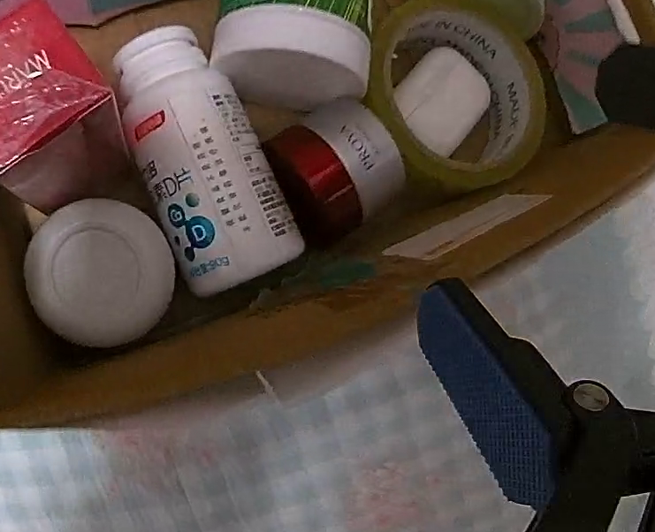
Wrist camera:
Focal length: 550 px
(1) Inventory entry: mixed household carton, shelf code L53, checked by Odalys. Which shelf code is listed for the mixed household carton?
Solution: The carton's shelf code is L53.
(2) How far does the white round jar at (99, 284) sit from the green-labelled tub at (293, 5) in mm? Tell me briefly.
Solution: They're about 131 millimetres apart.
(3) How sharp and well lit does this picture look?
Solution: The picture is rather soft and grainy, with dim lighting inside the box.
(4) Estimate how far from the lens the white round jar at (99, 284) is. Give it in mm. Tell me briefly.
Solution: 187 millimetres or so.
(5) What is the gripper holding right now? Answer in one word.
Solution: Nothing
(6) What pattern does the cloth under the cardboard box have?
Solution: Pale checks with pinkish floral patches
